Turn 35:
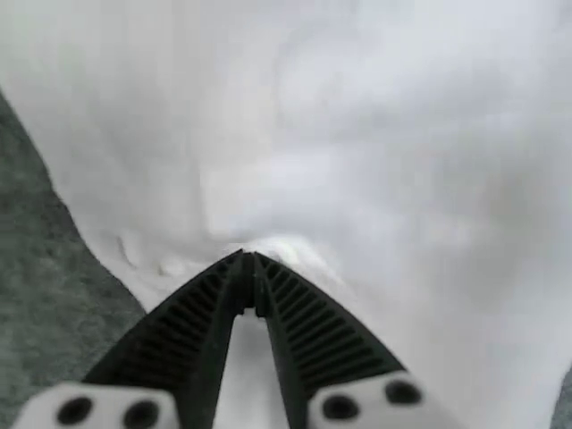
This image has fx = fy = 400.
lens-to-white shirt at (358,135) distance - 0.107 m
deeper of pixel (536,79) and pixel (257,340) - pixel (257,340)
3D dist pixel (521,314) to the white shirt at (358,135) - 0.077 m
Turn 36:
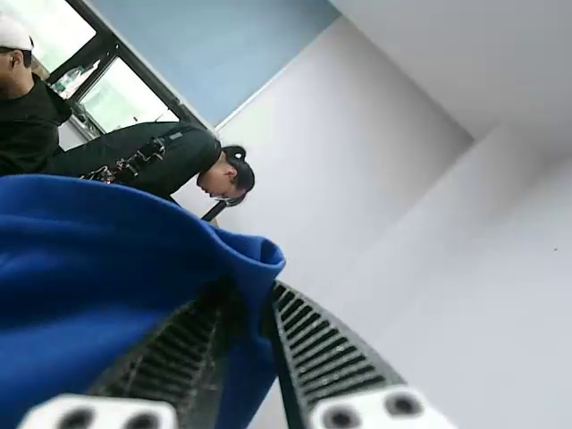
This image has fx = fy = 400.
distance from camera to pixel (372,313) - 1.773 m
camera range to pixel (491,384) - 1.071 m
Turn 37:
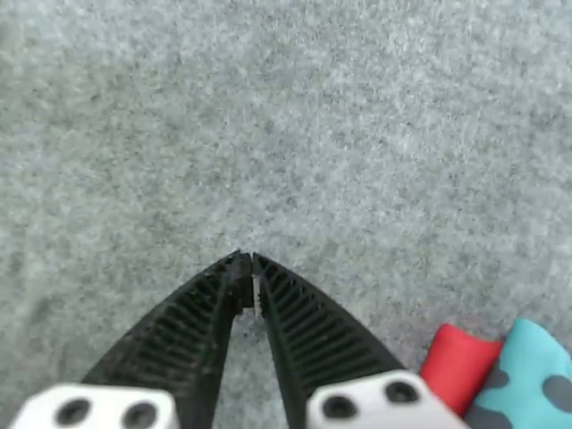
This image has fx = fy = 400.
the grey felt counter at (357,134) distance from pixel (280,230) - 0.043 m
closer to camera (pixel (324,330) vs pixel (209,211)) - pixel (324,330)
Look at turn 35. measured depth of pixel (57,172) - 0.118 m
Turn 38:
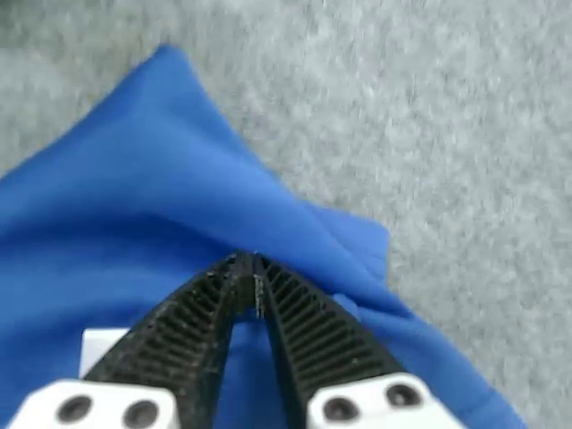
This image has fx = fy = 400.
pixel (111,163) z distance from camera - 0.141 m
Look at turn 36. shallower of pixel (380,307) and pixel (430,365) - pixel (430,365)
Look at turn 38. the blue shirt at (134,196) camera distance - 0.141 m
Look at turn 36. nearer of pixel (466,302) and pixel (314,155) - pixel (466,302)
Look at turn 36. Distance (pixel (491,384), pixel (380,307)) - 0.709 m
